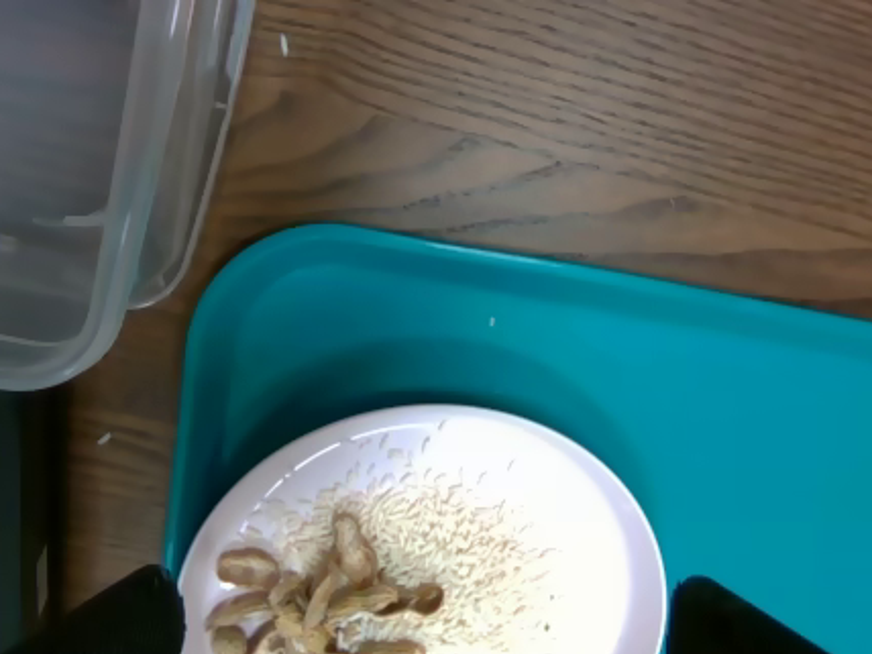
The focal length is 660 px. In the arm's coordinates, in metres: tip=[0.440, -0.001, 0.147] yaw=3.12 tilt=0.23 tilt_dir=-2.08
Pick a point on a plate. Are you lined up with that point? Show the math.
Plate: pixel (518, 467)
Spot straight below the gripper: (381, 357)
Gap right in the picture ~ 0.049 m
Gap up in the picture ~ -0.039 m
Picture right, in the arm's axes = (cos(yaw), sin(yaw)) = (cos(3.12), sin(3.12)) = (-1.000, 0.022)
Picture up, in the arm's axes = (-sin(yaw), cos(yaw)) = (-0.022, -1.000)
Move = gap right * picture right + gap up * picture up = 0.049 * (-1.000, 0.022) + (-0.039) * (-0.022, -1.000) = (-0.048, 0.040) m
New position = tip + move = (0.440, -0.001) + (-0.048, 0.040) = (0.392, 0.039) m
Length of the move = sqrt((-0.048)**2 + 0.040**2) = 0.062 m
Lined up (within 0.02 m)? 0.062 >= 0.02, so no
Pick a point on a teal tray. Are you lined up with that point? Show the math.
Teal tray: pixel (807, 434)
Spot straight below the gripper: (381, 357)
Gap right in the picture ~ 0.171 m
Gap up in the picture ~ -0.035 m
Picture right, in the arm's axes = (cos(yaw), sin(yaw)) = (cos(3.12), sin(3.12)) = (-1.000, 0.022)
Picture up, in the arm's axes = (-sin(yaw), cos(yaw)) = (-0.022, -1.000)
Move = gap right * picture right + gap up * picture up = 0.171 * (-1.000, 0.022) + (-0.035) * (-0.022, -1.000) = (-0.170, 0.039) m
New position = tip + move = (0.440, -0.001) + (-0.170, 0.039) = (0.270, 0.038) m
Length of the move = sqrt((-0.170)**2 + 0.039**2) = 0.174 m
Lined up (within 0.02 m)? 0.174 >= 0.02, so no
